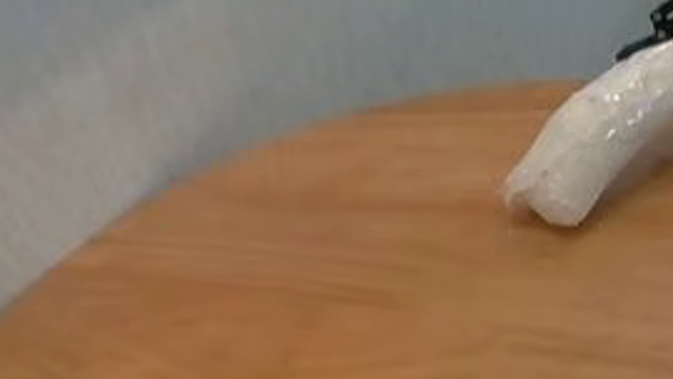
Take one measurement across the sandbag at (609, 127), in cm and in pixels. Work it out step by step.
Actual size ≈ 4.6 cm
Endpoints: (577, 93), (637, 156)
Apparent size = sqrt((637 - 577)^2 + (156 - 93)^2) = 87 px
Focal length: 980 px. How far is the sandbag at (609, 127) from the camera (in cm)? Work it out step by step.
Depth = focal length * actual size / apparent size = 980 * 4.6 / 87 = 51.8 cm
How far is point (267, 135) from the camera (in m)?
0.82
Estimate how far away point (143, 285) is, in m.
0.66
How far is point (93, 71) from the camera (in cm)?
70.2
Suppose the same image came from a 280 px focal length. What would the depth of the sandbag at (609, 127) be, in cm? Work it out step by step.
Depth = focal length * actual size / apparent size = 280 * 4.6 / 87 = 14.8 cm
